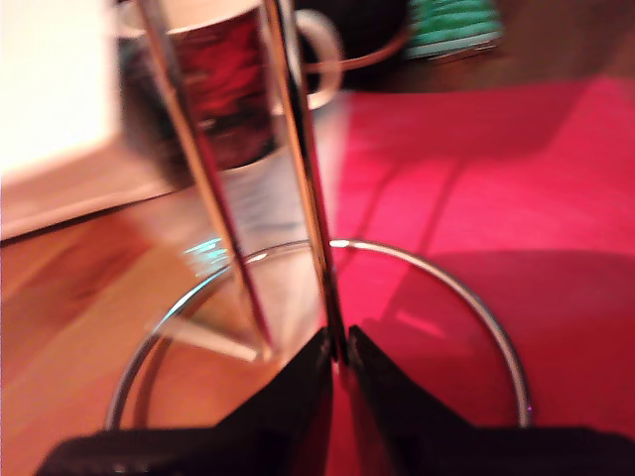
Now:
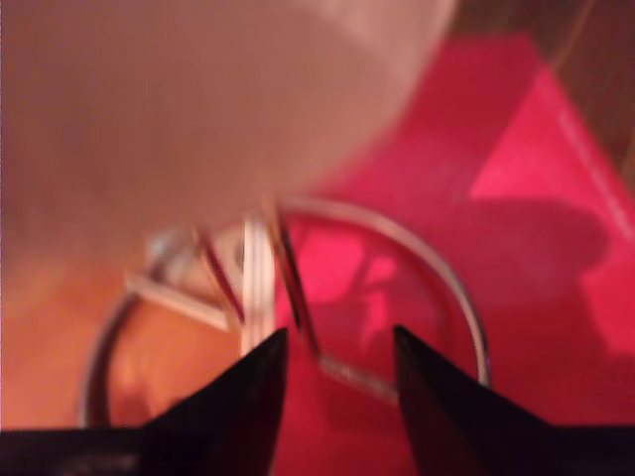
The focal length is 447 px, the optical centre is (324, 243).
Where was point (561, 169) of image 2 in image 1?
out of view
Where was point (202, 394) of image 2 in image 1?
on the gripper
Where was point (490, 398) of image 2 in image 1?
on the gripper
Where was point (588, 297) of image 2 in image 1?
out of view
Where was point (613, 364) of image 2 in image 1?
out of view
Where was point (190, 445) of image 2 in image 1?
on the gripper
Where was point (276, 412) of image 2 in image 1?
on the gripper
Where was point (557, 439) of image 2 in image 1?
on the gripper
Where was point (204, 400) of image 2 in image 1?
on the gripper
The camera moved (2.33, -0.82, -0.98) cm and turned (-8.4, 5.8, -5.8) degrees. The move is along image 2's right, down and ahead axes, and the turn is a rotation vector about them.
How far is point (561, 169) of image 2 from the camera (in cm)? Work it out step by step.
In image 1: out of view, so can't triangulate
Estimated depth ≈ 21.5 cm
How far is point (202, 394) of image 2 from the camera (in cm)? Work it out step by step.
In image 1: it moves with the camera, so can't triangulate
Estimated depth ≈ 9.3 cm
